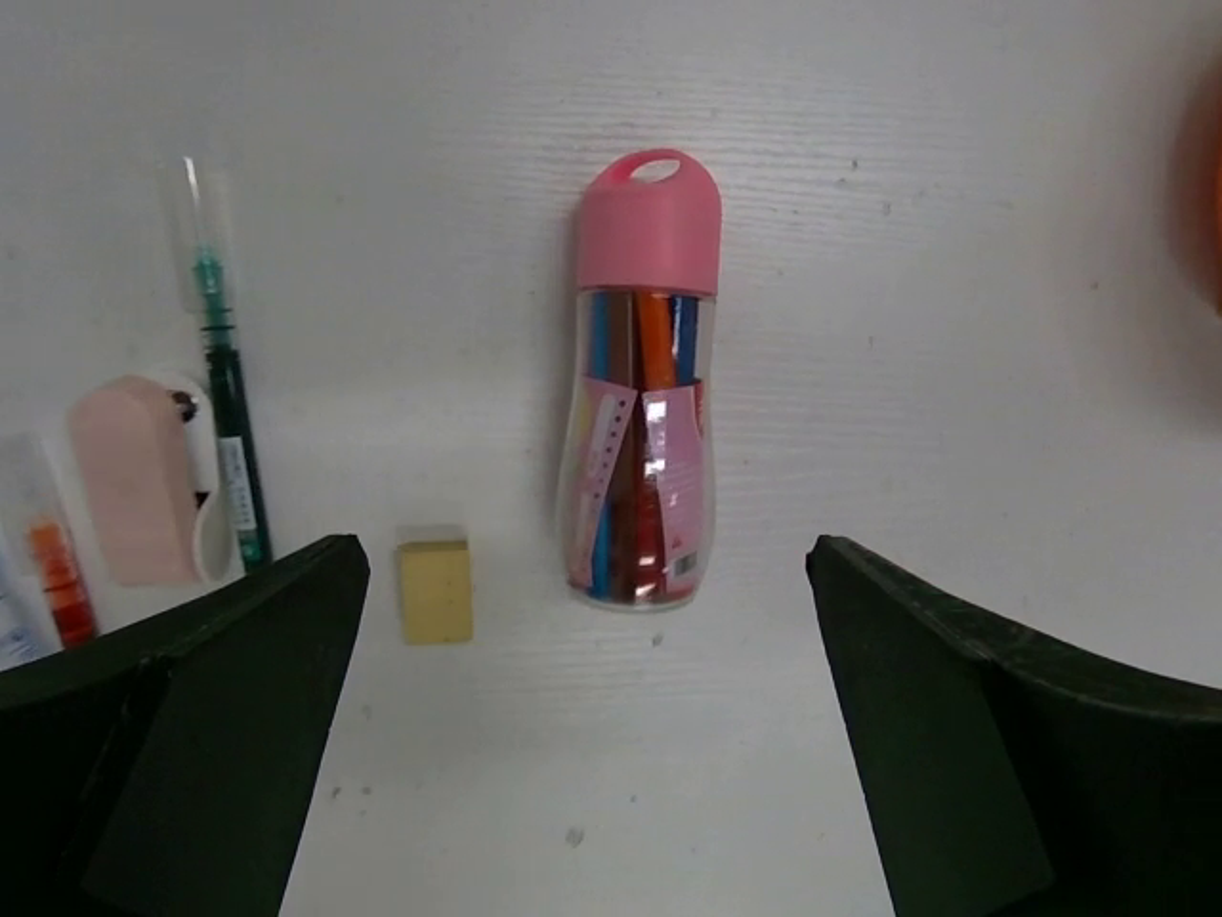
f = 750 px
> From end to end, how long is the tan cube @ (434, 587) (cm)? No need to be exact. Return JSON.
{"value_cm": 3}
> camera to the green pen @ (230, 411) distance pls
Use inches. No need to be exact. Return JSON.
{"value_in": 9}
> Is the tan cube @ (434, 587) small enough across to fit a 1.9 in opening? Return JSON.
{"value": true}
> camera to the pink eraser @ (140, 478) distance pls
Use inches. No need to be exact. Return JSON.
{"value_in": 8}
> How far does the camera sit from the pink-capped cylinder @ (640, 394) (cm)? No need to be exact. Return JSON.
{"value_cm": 21}
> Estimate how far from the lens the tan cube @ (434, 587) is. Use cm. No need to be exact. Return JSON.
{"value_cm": 25}
